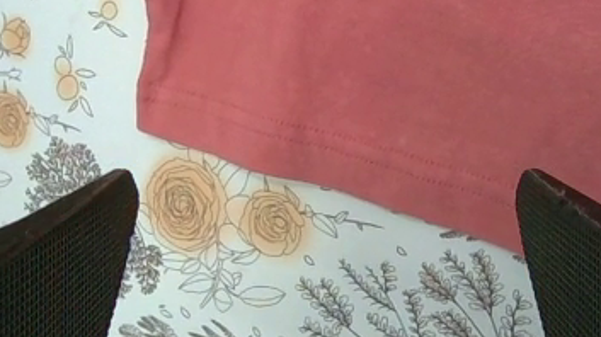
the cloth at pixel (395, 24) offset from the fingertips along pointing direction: 88 mm
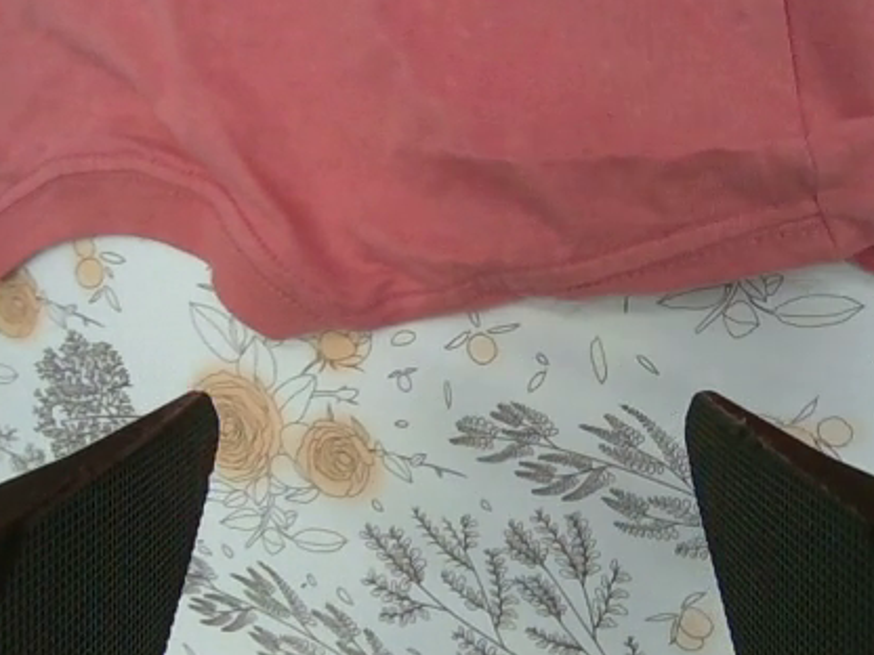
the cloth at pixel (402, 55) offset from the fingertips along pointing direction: 110 mm
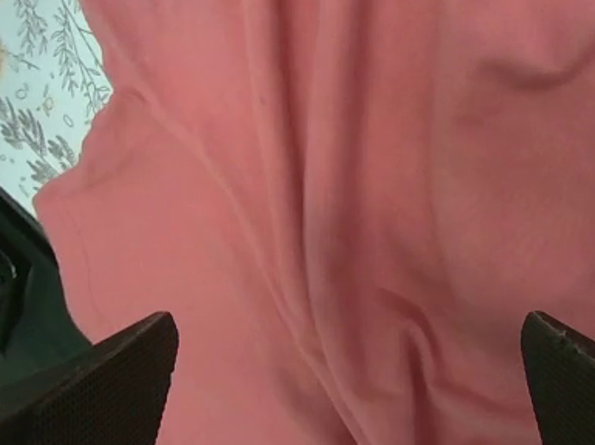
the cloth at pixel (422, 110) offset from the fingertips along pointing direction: 84 mm
